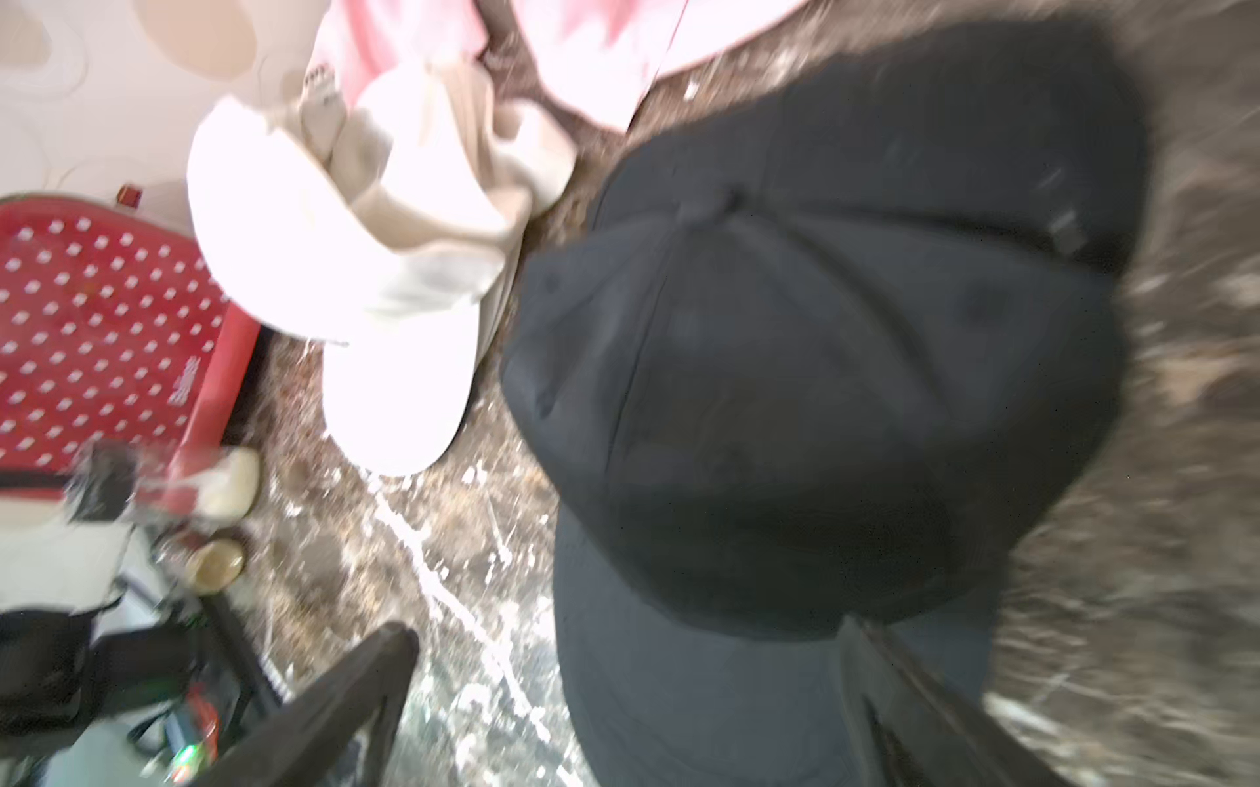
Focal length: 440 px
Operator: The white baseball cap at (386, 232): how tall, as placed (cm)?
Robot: approx. 13.6 cm
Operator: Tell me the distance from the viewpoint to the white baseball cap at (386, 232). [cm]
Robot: approx. 22.5 cm
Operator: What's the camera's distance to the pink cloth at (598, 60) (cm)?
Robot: approx. 24.8 cm
